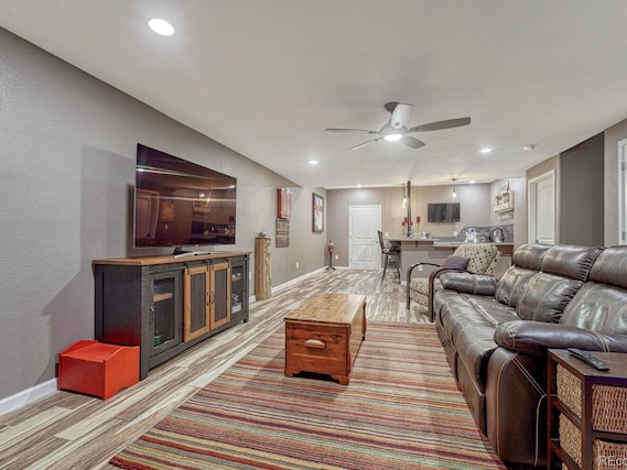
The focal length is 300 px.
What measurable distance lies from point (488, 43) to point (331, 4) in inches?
42.3

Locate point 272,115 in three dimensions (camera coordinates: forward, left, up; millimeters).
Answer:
(3078, 418, 1238)

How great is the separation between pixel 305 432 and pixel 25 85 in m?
2.76

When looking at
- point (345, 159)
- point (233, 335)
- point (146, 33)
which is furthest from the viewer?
point (345, 159)

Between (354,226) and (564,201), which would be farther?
(354,226)

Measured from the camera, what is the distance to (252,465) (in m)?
1.40

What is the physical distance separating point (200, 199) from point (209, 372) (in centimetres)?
166

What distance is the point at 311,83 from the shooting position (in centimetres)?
243

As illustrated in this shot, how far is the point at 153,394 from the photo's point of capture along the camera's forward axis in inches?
80.9

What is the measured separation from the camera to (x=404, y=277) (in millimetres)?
6380

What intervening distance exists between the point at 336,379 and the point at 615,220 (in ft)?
11.9

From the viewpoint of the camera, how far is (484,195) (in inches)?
316

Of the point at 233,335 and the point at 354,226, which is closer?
the point at 233,335

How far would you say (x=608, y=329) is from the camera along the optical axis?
57.9 inches

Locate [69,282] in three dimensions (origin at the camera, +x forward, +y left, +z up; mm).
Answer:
(2188, 1769, -344)

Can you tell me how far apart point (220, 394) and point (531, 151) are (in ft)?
16.6

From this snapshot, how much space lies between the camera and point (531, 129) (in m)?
3.48

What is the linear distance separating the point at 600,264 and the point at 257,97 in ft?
9.16

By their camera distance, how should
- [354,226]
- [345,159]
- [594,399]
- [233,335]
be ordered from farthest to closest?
[354,226]
[345,159]
[233,335]
[594,399]

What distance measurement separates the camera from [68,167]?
2181mm

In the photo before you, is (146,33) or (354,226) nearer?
(146,33)

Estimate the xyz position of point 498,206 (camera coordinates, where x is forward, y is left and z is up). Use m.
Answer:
(7.12, -4.45, 0.69)

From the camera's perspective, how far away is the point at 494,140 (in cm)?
389
